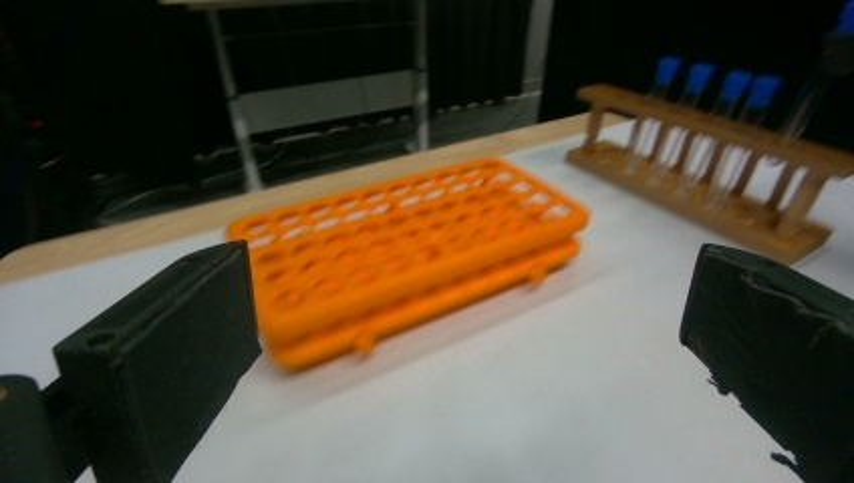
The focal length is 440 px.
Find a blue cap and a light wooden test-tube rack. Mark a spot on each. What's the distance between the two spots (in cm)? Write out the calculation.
Blue cap: pixel (766, 83), depth ≈ 33.7 cm
Light wooden test-tube rack: pixel (770, 226), depth ≈ 36.8 cm
Offset across the image ≈ 11.3 cm
Depth offset = 36.8 - 33.7 = 3.1 cm
Distance = √(offset across the image² + depth offset²) = √(11.3² + 3.1²) = 11.7 cm
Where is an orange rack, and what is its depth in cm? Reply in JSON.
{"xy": [375, 256], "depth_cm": 27.9}
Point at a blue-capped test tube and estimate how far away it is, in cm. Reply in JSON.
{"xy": [667, 65], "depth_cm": 39.4}
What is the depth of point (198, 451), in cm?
22.3
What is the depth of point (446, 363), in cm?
27.0
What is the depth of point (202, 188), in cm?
183.2
